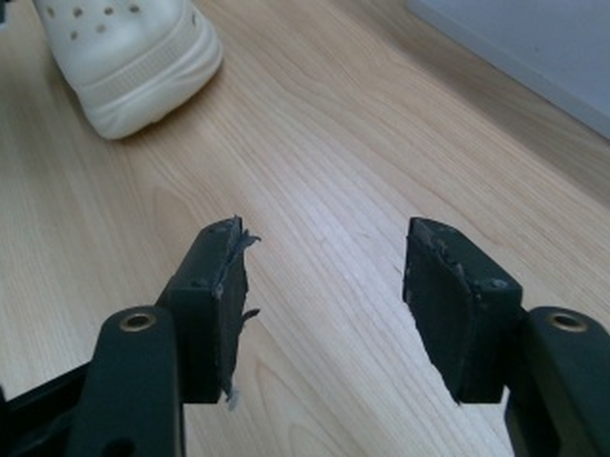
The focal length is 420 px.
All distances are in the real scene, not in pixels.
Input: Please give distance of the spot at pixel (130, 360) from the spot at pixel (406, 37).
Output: roughly 29.6cm
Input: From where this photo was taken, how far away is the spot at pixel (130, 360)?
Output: roughly 5.9cm
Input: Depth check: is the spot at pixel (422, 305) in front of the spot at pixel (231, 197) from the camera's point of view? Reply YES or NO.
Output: YES
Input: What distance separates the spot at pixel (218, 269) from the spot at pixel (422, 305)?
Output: roughly 4.7cm
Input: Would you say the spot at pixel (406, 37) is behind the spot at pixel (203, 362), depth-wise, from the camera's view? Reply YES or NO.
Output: YES
